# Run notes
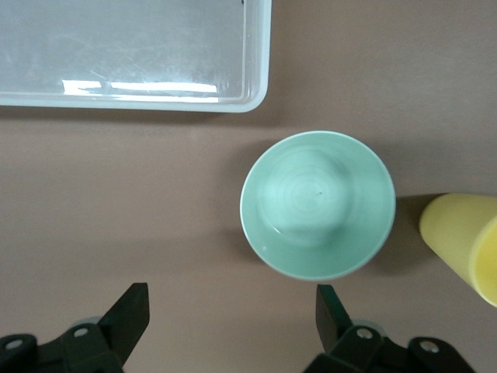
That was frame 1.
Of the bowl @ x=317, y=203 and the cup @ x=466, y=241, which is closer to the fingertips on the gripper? The bowl
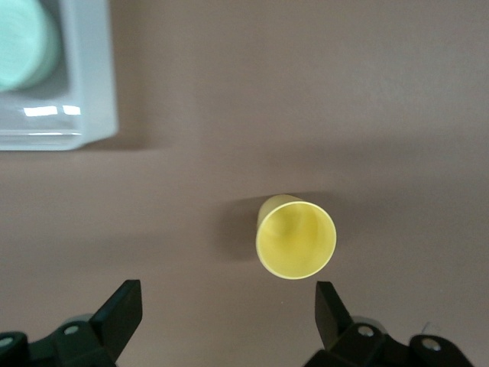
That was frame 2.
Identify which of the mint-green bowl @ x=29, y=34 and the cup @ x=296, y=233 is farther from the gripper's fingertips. The mint-green bowl
